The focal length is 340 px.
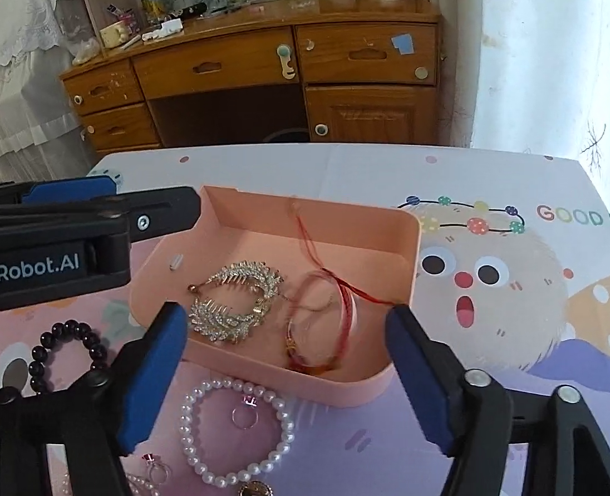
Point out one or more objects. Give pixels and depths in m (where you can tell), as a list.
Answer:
- pink tray [404,243]: 0.239 m
- gold rhinestone hair comb [235,301]: 0.245 m
- black bead bracelet [68,349]
- gold pendant [255,494]: 0.154 m
- red string bracelet [320,321]
- pearl bracelet [238,427]

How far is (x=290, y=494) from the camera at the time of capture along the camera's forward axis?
0.510 feet

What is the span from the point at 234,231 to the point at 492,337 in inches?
8.77

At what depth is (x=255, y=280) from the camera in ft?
0.83

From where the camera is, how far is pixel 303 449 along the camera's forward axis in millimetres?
174

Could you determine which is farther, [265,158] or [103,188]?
[265,158]

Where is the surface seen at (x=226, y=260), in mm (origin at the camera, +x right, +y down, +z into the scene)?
(-64, 11, 276)

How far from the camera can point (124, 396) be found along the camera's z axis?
2.65 inches

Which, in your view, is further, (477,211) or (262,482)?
(477,211)

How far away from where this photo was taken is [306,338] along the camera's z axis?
0.22 meters

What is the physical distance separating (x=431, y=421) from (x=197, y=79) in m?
0.94

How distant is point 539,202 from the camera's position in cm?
27.2

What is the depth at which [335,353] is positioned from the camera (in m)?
0.21

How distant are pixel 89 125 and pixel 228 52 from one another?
62.6 cm

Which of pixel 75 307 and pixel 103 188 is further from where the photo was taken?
pixel 75 307

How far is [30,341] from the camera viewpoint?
23.8cm

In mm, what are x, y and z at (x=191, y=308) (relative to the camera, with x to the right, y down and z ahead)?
(-84, 45, 242)

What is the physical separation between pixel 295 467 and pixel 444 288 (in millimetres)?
156
